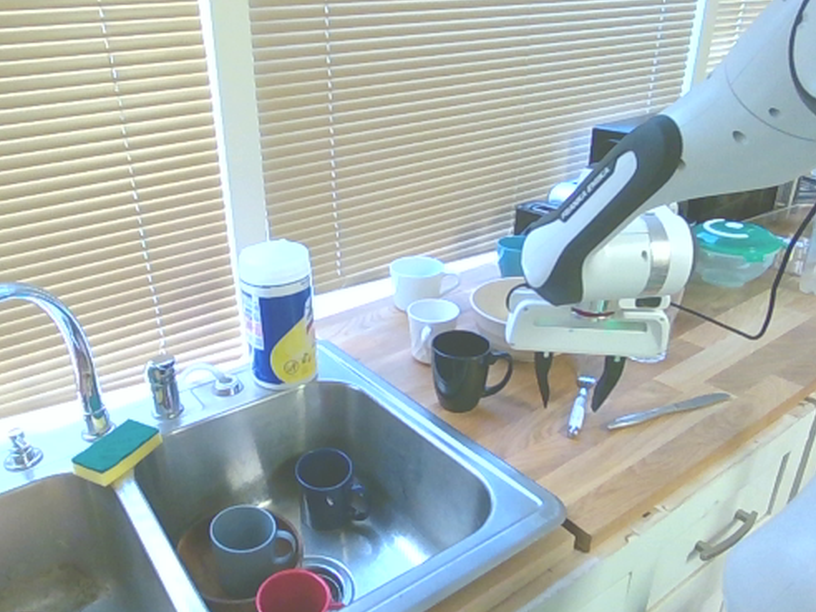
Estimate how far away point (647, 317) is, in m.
0.815
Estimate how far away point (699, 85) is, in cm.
52.9
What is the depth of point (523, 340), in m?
0.867
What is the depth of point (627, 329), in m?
0.839
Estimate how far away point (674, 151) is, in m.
0.528
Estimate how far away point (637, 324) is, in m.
0.833
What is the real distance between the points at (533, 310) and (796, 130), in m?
0.411
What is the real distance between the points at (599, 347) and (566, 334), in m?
0.047
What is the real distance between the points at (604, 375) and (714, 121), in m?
0.464
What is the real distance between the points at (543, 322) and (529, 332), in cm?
2.1
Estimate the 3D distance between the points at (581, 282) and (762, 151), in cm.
21.7
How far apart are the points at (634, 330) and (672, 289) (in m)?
0.155
